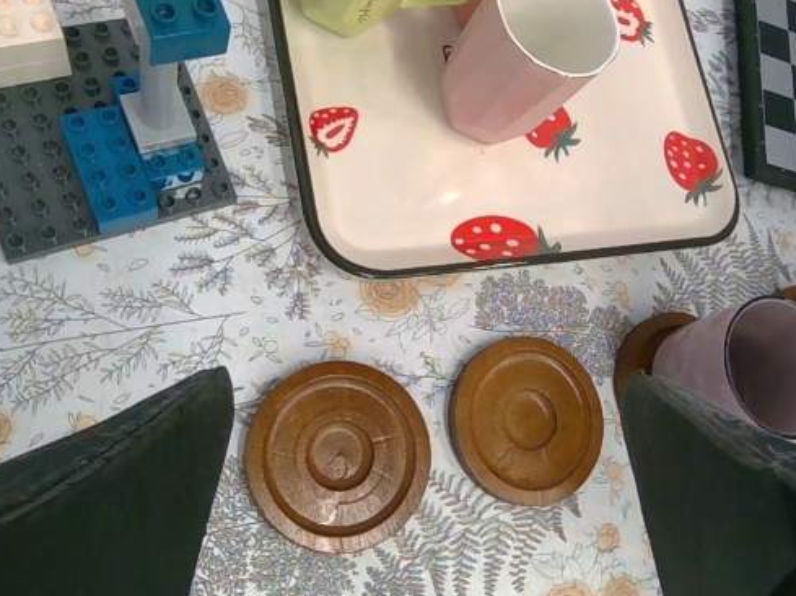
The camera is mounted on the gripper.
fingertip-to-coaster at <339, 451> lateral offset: 5.5 cm left.
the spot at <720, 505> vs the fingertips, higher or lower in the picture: Lower.
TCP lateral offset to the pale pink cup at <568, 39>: 8.6 cm right.
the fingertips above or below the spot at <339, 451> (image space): Above.
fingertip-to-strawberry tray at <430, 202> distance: 33.7 cm.
